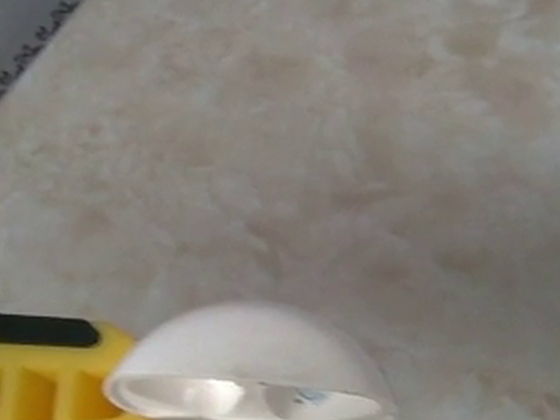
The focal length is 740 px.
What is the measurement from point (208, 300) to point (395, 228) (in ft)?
0.421

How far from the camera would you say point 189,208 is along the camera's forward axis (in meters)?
0.525

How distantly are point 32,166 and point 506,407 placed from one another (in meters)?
0.399

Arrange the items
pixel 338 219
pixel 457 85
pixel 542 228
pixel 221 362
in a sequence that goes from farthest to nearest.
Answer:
1. pixel 457 85
2. pixel 338 219
3. pixel 542 228
4. pixel 221 362

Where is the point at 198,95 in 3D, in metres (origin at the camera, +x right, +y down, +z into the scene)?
(-0.063, -0.089, 0.580)

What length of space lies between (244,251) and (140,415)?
35.9 centimetres

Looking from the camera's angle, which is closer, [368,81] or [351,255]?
[351,255]

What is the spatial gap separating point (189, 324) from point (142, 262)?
403mm

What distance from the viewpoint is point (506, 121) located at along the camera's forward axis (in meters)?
0.492

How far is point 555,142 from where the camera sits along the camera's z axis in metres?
0.473

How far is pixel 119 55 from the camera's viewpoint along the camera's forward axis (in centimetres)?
63.2

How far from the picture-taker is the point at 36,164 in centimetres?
59.0

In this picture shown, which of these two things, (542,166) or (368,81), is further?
(368,81)

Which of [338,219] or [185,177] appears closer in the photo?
[338,219]

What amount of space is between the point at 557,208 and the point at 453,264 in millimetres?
72

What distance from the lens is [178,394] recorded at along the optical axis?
4.64 inches

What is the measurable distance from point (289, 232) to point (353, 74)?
13.7 centimetres

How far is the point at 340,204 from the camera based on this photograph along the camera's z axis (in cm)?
49.2

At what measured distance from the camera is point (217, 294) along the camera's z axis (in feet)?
1.578

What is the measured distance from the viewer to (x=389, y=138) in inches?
20.09

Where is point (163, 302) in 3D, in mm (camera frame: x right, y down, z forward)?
(-77, 61, 489)

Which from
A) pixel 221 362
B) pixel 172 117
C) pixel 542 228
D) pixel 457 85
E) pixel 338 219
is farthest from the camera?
pixel 172 117

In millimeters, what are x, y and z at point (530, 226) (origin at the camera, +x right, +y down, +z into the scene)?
(151, 10, 447)
